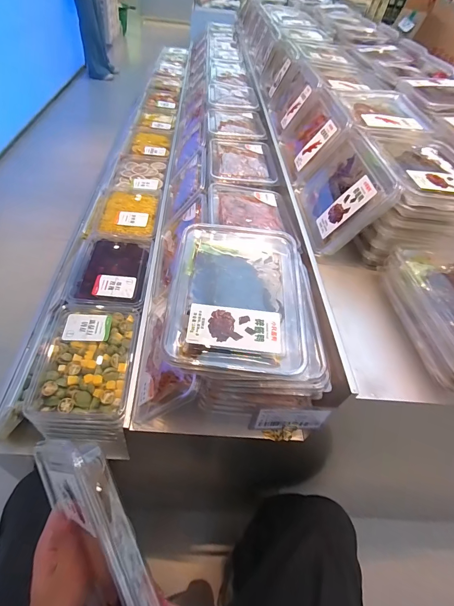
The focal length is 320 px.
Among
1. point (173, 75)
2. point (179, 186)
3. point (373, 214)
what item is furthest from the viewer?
point (173, 75)

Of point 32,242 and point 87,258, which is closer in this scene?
point 87,258

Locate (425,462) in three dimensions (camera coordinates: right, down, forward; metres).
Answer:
(0.985, 0.787, 1.796)

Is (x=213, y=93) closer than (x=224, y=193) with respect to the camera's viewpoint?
No

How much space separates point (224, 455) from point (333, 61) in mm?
1176

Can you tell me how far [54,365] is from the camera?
51.5 cm

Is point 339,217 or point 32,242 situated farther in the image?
point 32,242

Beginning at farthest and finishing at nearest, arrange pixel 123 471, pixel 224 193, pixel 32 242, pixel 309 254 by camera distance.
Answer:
pixel 32 242
pixel 123 471
pixel 224 193
pixel 309 254

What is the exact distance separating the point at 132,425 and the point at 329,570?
36.8 cm

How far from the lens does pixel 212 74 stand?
3.655ft

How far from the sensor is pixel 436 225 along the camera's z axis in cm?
51.9

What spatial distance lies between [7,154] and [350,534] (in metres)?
2.422

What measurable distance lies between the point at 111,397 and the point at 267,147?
2.181ft

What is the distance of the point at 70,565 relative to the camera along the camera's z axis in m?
0.318

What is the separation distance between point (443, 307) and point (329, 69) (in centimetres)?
78.3

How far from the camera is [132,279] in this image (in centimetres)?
65.1

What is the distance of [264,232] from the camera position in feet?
1.546

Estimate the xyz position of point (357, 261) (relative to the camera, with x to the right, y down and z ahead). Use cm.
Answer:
(21.2, -7.2, 55.2)

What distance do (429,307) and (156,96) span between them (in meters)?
1.455

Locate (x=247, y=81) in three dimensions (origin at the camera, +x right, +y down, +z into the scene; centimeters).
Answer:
(6.7, -77.5, 108.7)

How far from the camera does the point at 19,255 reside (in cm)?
163.7

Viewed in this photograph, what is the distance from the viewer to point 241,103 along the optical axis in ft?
3.107

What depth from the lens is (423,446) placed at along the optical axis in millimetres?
1814
